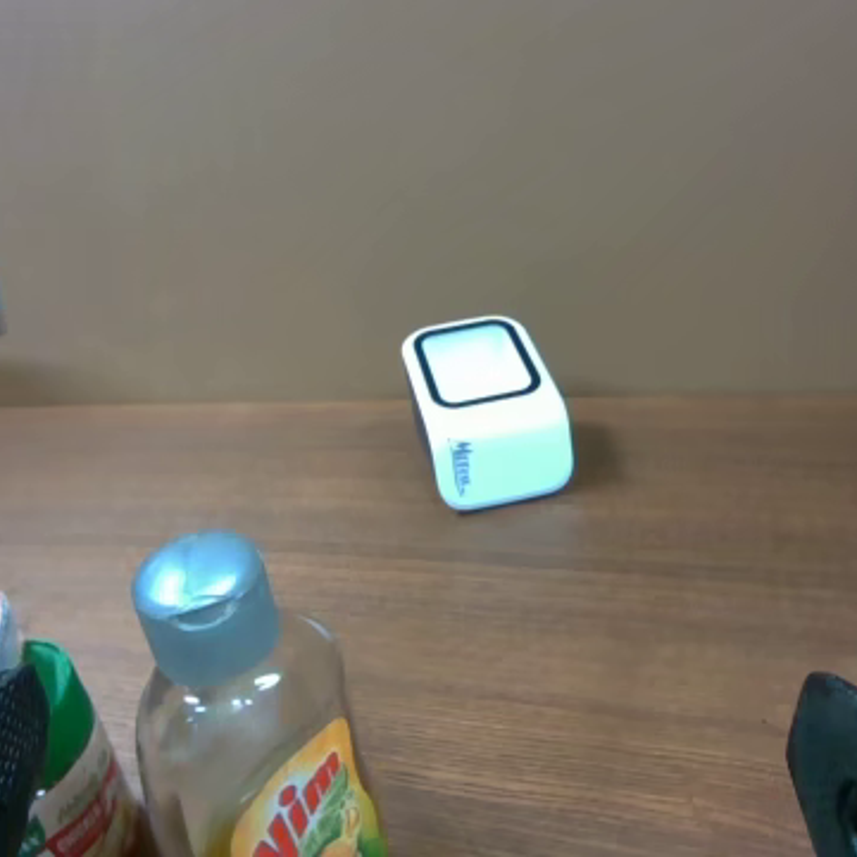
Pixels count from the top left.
will need to grip the scanner, how wide is it
(A) 0.06 meters (B) 0.13 meters (C) 0.09 meters
-> C
Which is the more faraway one, the scanner or the bottle?
(A) the scanner (B) the bottle
-> A
